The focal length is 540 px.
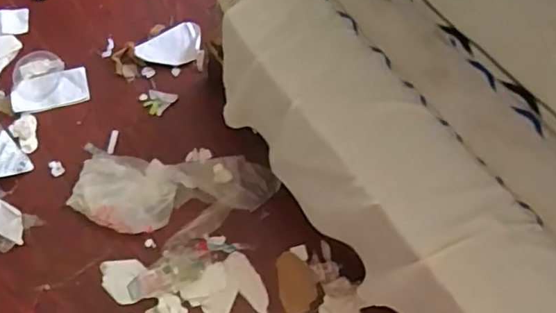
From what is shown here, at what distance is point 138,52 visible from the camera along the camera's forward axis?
1.437 metres

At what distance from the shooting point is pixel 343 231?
1.144 metres

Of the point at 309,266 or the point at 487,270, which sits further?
the point at 309,266

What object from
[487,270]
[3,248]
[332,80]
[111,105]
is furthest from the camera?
[111,105]

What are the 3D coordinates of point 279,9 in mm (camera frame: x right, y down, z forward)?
(0, -287, 1067)

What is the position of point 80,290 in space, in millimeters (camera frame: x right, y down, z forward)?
(-479, 327, 1272)

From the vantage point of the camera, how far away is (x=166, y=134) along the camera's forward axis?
1386 millimetres

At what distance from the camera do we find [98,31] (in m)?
1.467

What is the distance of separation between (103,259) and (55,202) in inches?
7.61

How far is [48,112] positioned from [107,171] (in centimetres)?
24.7

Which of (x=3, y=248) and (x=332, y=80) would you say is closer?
(x=332, y=80)

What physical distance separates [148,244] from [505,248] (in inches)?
29.98

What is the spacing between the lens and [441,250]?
3.149 ft

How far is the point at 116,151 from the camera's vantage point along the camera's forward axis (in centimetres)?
137.2

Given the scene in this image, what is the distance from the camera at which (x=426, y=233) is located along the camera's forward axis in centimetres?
97.0

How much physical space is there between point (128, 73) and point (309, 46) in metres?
0.590

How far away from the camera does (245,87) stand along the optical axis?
1193mm

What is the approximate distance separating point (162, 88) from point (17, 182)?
454 mm

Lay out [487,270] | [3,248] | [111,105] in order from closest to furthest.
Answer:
[487,270]
[3,248]
[111,105]

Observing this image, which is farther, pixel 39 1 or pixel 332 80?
pixel 39 1

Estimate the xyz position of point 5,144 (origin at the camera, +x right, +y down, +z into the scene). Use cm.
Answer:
(-69.5, -3.1, 129.4)

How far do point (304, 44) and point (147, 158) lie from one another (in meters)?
0.539

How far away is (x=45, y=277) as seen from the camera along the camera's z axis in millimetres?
1265
